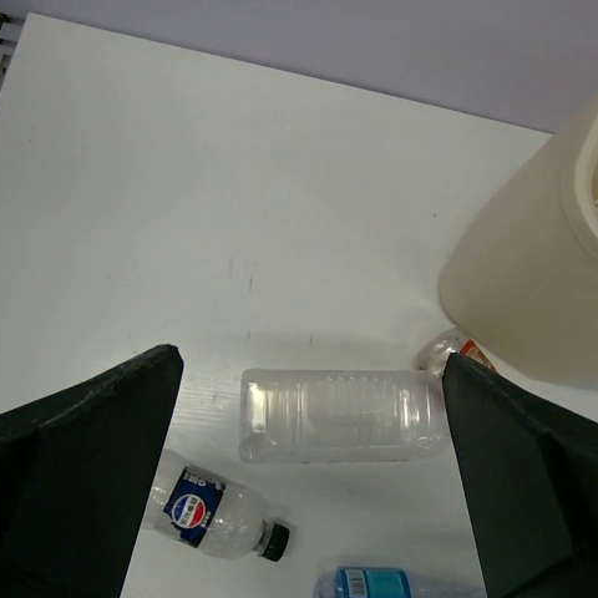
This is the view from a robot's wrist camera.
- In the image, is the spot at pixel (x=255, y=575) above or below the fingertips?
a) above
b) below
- b
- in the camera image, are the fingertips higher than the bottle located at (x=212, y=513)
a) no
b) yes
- b
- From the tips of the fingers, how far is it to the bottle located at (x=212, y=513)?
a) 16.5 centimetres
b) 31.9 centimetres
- b
